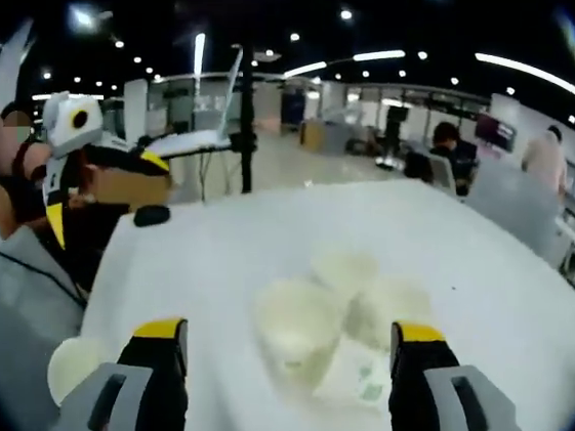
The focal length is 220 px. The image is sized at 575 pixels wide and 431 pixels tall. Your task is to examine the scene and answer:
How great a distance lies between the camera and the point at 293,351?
147 millimetres

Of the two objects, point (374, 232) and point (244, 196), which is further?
point (244, 196)

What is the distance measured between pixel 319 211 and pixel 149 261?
0.398 meters

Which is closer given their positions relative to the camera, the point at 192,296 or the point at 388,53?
the point at 192,296

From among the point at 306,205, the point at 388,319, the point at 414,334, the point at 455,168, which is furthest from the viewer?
the point at 455,168

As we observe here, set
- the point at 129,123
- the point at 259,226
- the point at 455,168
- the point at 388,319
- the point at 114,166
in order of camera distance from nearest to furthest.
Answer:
the point at 388,319, the point at 114,166, the point at 259,226, the point at 455,168, the point at 129,123

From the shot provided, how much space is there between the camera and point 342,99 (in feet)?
16.287

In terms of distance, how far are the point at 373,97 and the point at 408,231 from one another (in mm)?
5571

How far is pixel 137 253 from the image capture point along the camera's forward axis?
1.110ft

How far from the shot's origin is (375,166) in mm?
4561

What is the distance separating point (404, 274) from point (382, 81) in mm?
5857

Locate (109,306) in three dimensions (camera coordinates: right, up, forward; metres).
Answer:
(-0.265, -0.130, 0.219)

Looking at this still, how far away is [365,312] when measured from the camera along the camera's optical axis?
0.602 feet

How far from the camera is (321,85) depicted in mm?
4953

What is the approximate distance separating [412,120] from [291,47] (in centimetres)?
335.4

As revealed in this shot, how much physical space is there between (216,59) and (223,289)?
617.1cm

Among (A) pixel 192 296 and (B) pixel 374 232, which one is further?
(B) pixel 374 232

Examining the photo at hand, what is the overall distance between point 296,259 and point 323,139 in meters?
5.098

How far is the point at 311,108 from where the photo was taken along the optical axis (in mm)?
5229

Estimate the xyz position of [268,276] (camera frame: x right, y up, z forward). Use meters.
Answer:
(-0.029, -0.093, 0.320)

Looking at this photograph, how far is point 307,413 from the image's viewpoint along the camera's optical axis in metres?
0.141

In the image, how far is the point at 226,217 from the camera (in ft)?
1.577

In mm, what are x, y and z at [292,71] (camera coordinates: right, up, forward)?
(140, 3928, 4961)
